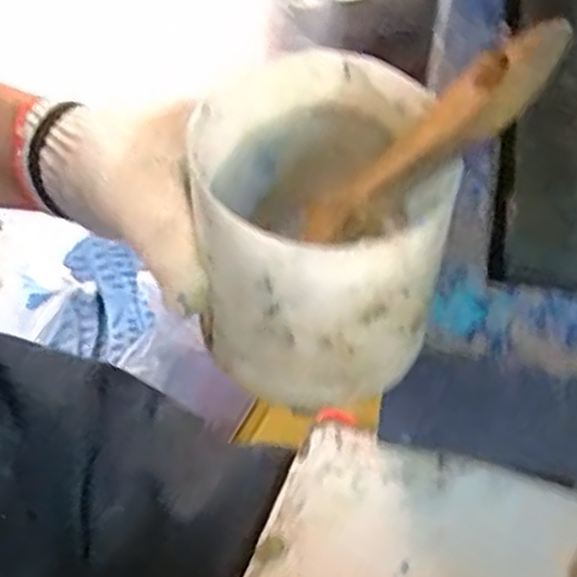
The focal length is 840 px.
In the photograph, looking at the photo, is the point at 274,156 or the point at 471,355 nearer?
the point at 274,156

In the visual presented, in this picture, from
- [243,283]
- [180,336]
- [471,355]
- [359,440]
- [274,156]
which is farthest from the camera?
[180,336]

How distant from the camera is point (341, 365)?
288 millimetres

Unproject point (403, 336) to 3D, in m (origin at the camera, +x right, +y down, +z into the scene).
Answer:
(0.041, 0.017, 0.295)

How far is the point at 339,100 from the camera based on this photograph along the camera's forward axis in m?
0.307

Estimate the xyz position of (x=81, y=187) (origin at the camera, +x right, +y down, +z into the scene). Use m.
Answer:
(-0.079, -0.038, 0.323)

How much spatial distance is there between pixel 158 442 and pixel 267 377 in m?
0.191

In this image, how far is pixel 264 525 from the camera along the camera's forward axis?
450 mm

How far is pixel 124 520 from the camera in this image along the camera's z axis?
0.438m

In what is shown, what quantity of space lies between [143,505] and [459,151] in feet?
0.902

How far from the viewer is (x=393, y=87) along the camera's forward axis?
0.291 m

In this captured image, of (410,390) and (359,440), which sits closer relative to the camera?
(410,390)

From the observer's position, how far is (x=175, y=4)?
2.237 metres

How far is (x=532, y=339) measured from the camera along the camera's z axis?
1.253ft

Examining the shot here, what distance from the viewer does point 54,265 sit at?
1.043 meters

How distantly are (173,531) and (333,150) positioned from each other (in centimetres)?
23.0

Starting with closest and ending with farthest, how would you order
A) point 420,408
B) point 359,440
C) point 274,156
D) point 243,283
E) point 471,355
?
point 243,283, point 274,156, point 471,355, point 420,408, point 359,440

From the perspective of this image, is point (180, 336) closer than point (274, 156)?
No

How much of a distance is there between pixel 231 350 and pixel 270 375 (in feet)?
0.059

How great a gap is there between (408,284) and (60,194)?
6.13 inches

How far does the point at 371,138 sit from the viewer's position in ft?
1.036

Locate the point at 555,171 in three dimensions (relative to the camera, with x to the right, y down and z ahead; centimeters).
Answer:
(14.6, -6.4, 45.0)

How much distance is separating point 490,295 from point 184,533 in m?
0.202
